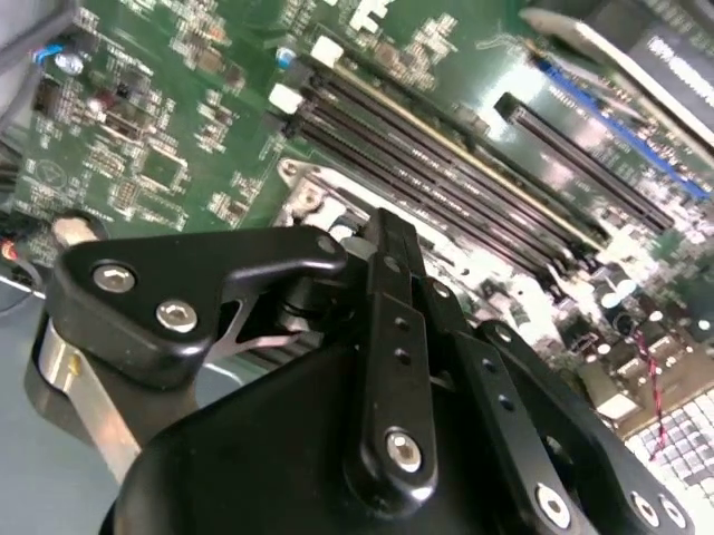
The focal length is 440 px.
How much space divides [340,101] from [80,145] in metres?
0.108

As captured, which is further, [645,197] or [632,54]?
[645,197]

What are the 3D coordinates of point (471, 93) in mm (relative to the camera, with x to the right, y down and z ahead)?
(43, -64, 165)

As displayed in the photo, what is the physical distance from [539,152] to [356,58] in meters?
0.081

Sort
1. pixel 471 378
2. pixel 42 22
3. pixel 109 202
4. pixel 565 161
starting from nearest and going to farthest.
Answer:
1. pixel 471 378
2. pixel 42 22
3. pixel 565 161
4. pixel 109 202

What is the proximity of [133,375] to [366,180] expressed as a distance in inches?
5.21

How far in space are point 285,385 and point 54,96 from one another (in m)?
0.163

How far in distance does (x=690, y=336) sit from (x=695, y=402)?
3.2 centimetres

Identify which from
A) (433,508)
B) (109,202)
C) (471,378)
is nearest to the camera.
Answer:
(433,508)

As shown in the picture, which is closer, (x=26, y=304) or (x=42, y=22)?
(x=42, y=22)

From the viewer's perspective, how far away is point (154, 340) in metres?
0.066

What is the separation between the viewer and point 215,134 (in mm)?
175

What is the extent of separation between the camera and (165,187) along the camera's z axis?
0.188 metres

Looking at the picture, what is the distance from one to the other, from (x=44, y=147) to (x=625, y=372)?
0.290m

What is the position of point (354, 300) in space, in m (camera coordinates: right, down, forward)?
(0.000, 0.009, 0.111)

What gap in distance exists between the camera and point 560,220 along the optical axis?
159 millimetres

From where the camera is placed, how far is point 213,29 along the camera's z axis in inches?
6.07

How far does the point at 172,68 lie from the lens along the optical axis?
0.162 metres

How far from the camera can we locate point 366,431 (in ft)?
0.207

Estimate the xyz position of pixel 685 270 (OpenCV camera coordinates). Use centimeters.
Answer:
(15.8, 0.2, 20.9)

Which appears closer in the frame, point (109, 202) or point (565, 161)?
point (565, 161)

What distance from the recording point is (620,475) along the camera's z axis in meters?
0.080

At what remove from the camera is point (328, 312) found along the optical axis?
11.1cm
